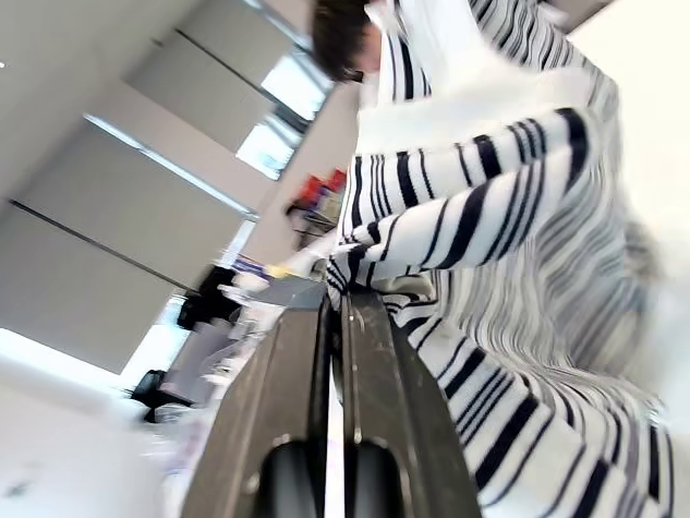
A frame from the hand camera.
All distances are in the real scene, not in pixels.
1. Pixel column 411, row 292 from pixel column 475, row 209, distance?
Around 3.3 cm.
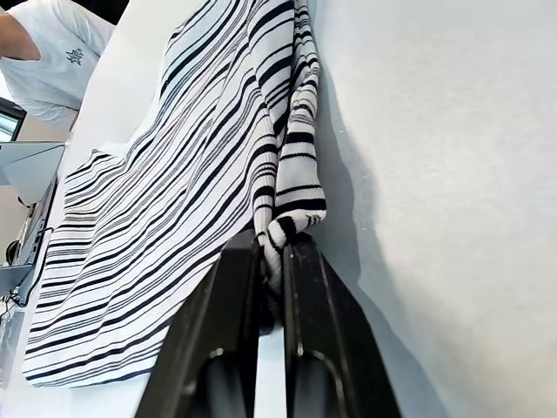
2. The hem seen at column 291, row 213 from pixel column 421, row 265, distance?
Around 4.2 cm.
